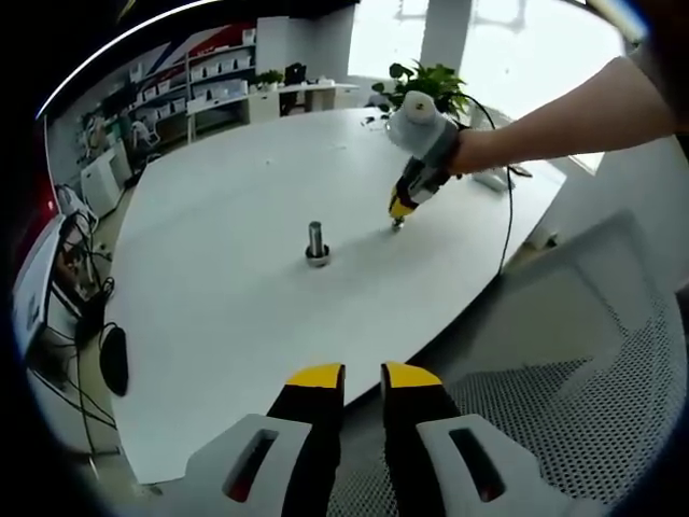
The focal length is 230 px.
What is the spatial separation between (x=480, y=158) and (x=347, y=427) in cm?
35.3

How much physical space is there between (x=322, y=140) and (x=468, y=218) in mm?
556

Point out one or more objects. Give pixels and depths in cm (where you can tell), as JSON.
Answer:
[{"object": "cable", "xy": [509, 206]}, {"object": "white table", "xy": [237, 194], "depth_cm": 46.0}, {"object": "grey mesh chair", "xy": [581, 388]}, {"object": "steel threaded stud", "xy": [314, 242], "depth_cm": 31.2}]

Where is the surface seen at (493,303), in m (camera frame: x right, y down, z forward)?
(0.226, 0.068, 0.330)

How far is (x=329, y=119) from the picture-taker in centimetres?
95.9

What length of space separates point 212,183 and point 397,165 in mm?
521

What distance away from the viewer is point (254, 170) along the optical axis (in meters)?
0.541

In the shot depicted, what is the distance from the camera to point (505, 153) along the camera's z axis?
0.693 ft

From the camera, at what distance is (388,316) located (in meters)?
0.293

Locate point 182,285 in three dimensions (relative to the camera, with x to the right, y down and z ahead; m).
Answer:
(-0.286, 0.038, 0.289)

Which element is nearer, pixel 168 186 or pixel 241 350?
pixel 241 350

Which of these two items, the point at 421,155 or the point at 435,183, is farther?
the point at 435,183

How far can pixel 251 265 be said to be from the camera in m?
0.329

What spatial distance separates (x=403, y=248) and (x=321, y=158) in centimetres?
39.7

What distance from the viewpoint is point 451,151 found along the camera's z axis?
0.250 m

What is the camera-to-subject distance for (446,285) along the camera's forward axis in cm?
33.3

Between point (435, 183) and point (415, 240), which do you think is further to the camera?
point (415, 240)

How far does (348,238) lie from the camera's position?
38.4cm
